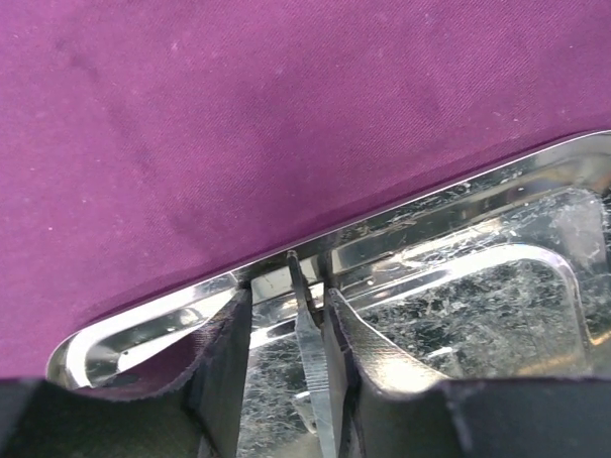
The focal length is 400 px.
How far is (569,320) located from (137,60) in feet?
0.58

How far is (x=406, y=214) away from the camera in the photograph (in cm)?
13.2

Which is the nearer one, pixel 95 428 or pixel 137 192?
pixel 95 428

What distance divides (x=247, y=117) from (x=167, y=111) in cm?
2.5

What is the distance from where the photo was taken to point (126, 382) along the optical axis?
0.225 ft

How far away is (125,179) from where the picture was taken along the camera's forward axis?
0.430 ft

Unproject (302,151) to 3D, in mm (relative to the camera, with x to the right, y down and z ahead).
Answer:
(-1, -24, 125)

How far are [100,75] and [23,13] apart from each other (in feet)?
0.08

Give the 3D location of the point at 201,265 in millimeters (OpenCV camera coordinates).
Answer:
(-38, 13, 144)

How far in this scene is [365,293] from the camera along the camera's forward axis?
0.485 feet

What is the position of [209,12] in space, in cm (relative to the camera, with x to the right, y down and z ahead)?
(-2.7, -6.0, 10.9)

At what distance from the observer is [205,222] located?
13.7 cm

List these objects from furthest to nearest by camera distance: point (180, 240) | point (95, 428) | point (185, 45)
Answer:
point (180, 240) → point (185, 45) → point (95, 428)

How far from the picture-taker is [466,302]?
14.8 centimetres

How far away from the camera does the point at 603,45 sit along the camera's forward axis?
0.360 ft

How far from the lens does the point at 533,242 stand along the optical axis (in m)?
0.14

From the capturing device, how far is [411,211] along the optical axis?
131mm

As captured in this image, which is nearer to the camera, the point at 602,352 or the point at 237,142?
the point at 237,142

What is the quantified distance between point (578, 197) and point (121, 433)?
5.70 inches

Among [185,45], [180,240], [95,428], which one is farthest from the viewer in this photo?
[180,240]

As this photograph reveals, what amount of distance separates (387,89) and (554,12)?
0.05 m

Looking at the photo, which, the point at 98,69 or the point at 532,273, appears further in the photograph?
the point at 532,273

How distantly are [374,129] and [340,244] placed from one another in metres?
0.04
